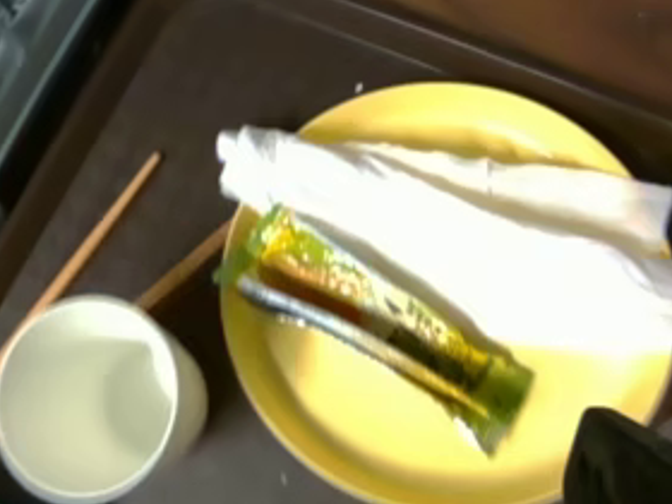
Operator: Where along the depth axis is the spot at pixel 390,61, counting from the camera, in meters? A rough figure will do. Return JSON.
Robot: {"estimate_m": 0.39}
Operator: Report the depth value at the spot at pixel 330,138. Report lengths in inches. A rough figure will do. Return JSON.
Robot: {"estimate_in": 15}
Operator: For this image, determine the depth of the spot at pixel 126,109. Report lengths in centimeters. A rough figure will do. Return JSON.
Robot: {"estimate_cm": 40}
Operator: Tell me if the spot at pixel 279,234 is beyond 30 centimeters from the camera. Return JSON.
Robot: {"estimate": true}
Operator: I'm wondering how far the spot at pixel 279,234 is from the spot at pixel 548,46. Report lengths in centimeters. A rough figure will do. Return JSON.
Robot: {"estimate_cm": 16}
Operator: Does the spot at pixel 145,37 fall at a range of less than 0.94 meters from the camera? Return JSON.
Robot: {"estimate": true}
